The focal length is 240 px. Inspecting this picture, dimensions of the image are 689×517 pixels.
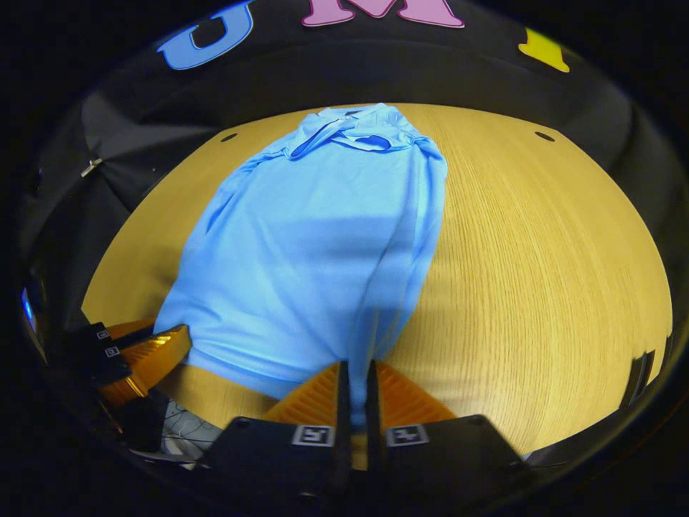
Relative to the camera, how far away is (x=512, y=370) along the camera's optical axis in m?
0.11

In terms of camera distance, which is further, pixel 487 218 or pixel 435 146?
pixel 435 146

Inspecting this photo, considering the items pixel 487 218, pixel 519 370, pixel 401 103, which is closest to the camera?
pixel 519 370

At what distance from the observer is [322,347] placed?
0.483 ft

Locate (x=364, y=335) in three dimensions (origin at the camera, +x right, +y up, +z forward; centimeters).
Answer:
(1.3, -5.8, 14.5)

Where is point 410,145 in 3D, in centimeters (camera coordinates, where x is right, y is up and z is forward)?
(9.2, 18.3, 28.0)

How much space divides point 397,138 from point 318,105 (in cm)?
40.9

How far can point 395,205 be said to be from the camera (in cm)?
21.5

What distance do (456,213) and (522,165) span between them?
19.8cm

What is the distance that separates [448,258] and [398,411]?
0.446 feet

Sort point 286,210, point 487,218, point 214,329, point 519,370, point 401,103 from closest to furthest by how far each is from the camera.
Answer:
point 519,370
point 214,329
point 487,218
point 286,210
point 401,103

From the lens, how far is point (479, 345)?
0.415 ft

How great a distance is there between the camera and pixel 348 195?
0.23 metres

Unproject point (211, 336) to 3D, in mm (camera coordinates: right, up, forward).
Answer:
(-111, -71, 157)

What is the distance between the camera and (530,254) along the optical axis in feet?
0.52

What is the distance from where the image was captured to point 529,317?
0.13 m

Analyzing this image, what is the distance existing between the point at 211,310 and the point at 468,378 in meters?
0.21

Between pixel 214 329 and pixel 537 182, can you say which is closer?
pixel 214 329

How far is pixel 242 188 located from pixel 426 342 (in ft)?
0.99

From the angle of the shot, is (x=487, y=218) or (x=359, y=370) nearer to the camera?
(x=359, y=370)

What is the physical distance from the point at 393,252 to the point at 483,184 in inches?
6.40

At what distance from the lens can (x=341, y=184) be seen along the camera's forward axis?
25.0cm

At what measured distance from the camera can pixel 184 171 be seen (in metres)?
0.44
